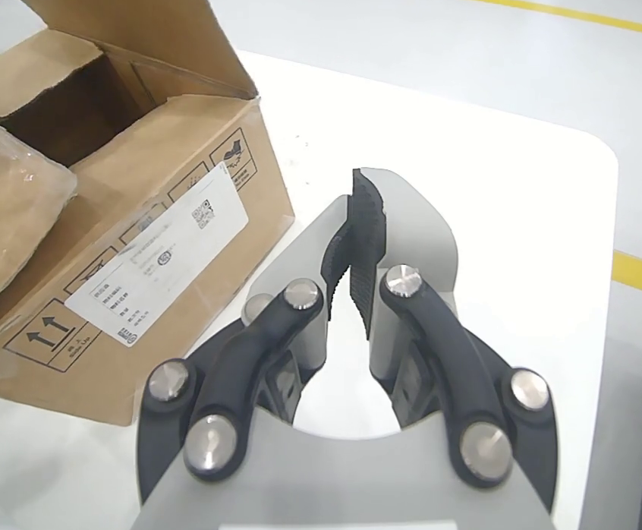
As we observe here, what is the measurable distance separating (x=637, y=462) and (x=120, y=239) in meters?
1.027

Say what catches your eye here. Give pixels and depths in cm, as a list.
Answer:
- box [135,189]: 23.2 cm

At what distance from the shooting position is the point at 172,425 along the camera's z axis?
7.2cm

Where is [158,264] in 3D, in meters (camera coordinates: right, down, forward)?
(-0.113, 0.000, 0.264)

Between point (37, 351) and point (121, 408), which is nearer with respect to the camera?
point (37, 351)

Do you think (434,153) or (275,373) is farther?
(434,153)

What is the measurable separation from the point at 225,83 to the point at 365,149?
0.710ft

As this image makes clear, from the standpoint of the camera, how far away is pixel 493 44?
4.799 ft

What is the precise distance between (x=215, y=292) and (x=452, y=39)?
1.737 metres

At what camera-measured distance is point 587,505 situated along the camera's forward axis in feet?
2.375

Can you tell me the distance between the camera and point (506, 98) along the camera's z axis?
50.78 inches

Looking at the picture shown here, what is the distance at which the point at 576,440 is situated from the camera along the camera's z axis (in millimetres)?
269

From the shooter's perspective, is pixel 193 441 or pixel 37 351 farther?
pixel 37 351

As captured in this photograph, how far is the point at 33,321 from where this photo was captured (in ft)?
0.685

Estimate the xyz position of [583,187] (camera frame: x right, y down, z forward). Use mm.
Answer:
(288, -81, 366)

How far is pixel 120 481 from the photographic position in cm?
31.6

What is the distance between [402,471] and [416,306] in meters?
0.032

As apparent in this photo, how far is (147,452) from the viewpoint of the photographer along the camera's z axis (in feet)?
0.228
